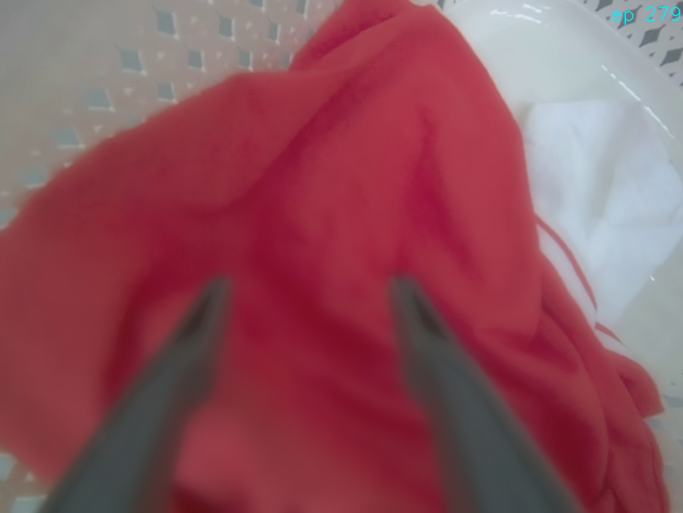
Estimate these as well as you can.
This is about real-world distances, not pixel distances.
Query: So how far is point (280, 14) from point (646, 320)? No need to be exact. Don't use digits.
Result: Twenty centimetres.
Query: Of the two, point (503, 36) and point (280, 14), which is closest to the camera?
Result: Point (280, 14).
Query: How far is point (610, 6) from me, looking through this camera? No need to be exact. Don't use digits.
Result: Seventeen centimetres.
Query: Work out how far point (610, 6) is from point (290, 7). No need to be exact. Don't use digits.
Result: Thirteen centimetres.
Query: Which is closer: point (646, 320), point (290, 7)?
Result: Point (290, 7).
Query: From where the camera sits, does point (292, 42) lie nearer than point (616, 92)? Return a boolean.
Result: True
